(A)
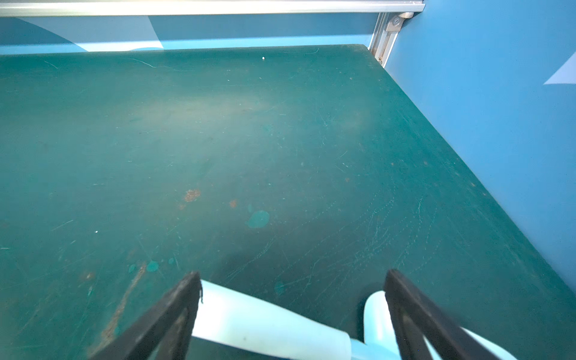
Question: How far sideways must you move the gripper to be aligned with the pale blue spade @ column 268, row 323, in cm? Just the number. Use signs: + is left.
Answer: 1.1

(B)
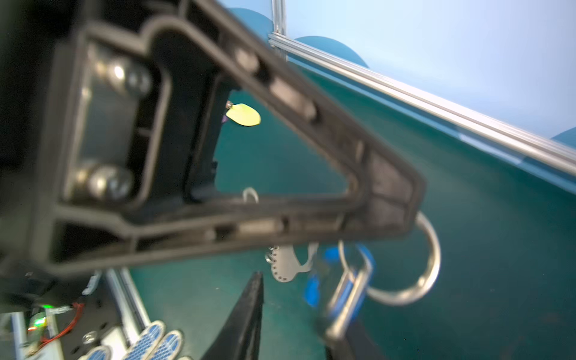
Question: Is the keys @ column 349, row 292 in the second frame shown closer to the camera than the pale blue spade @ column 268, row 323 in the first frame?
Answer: Yep

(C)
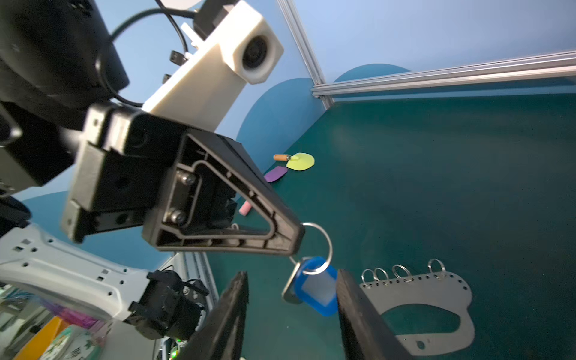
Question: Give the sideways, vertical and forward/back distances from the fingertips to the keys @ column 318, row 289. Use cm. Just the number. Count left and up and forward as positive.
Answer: [-1.5, -0.8, 0.0]

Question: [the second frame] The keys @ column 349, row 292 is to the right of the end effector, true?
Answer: Yep

